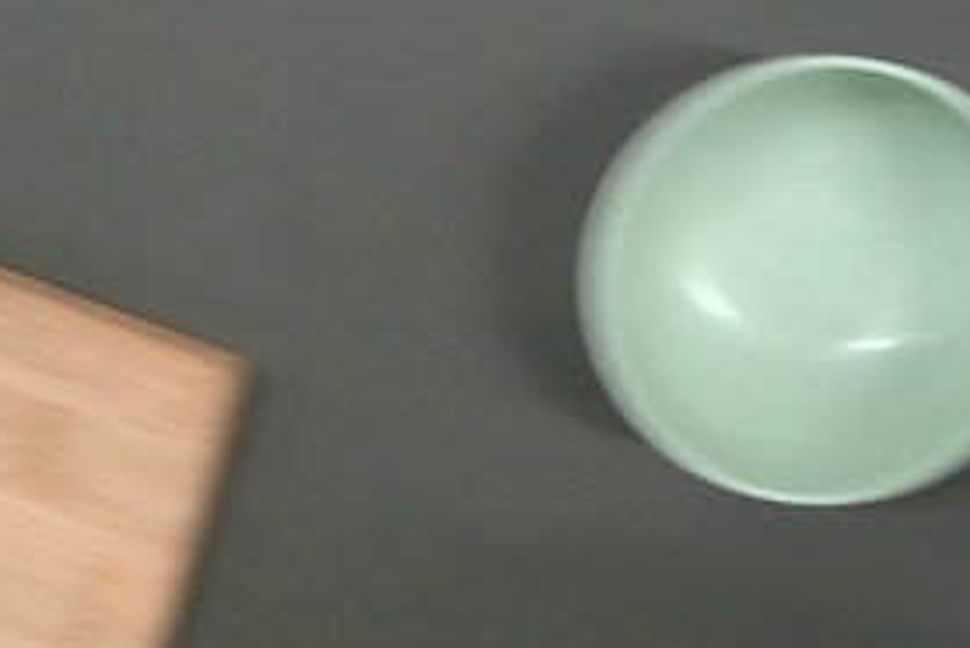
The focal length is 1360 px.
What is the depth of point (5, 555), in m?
0.492
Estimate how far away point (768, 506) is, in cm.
47.4
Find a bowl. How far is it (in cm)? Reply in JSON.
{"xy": [824, 246], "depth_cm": 43.9}
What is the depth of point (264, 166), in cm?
45.7
